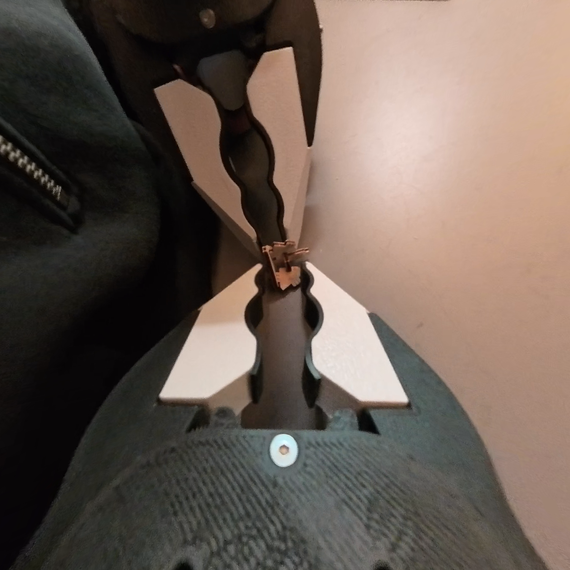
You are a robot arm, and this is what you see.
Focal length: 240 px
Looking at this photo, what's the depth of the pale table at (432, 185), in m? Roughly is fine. Around 0.14 m.
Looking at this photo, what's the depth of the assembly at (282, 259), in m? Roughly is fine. Around 0.15 m.
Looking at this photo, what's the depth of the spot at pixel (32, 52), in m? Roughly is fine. Around 0.10 m.
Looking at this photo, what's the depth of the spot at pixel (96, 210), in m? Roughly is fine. Around 0.11 m.
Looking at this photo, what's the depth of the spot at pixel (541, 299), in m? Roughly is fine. Around 0.11 m.
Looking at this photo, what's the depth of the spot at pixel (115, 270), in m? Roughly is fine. Around 0.11 m.
